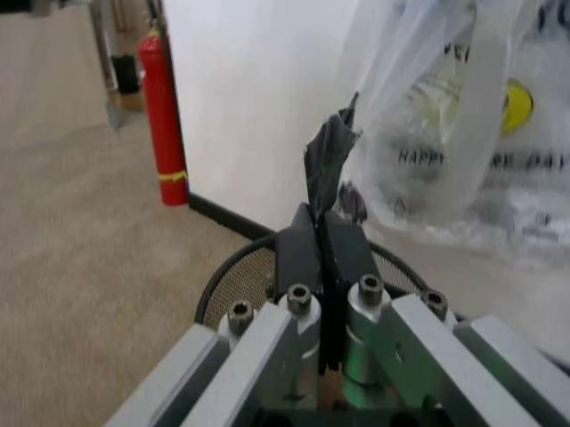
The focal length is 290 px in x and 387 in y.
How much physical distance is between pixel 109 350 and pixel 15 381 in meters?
0.16

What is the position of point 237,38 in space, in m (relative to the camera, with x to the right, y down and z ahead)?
(-0.106, -0.327, 0.716)

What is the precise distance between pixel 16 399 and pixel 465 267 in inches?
32.80

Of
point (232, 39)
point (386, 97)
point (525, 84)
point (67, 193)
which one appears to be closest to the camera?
point (525, 84)

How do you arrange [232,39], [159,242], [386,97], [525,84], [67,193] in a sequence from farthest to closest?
[67,193] > [159,242] > [232,39] > [386,97] > [525,84]

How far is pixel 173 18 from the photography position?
0.84 metres

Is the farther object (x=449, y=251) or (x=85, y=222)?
(x=85, y=222)

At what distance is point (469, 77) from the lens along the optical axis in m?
0.41

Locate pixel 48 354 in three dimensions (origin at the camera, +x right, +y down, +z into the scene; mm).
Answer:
(-471, 214, 584)

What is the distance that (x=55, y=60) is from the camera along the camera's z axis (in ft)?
5.90

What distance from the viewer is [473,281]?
20.90 inches

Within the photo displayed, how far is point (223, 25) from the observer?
732mm

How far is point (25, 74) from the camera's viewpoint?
66.70 inches

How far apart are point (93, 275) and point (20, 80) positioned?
1527 millimetres

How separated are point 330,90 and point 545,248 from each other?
407mm

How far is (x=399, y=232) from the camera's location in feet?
1.63

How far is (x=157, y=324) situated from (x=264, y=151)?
40.3 centimetres

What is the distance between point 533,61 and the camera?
1.232 ft

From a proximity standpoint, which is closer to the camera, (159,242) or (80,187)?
(159,242)

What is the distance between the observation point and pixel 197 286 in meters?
0.74

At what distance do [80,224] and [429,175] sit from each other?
3.486 feet

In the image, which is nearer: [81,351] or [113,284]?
[81,351]

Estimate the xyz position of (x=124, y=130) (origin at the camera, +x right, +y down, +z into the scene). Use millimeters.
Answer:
(-1036, -420, 1916)
